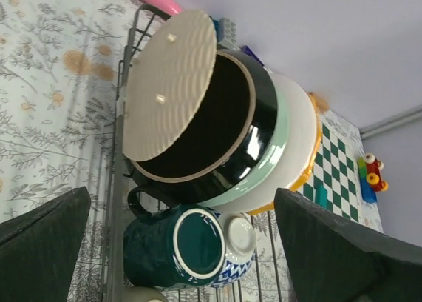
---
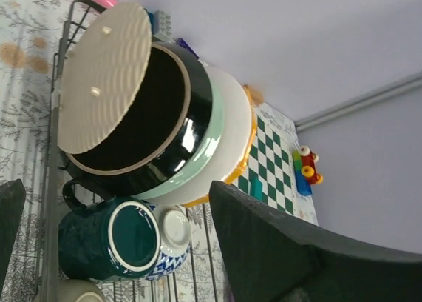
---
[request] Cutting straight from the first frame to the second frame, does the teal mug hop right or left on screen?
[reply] left
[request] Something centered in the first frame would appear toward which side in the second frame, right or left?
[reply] left
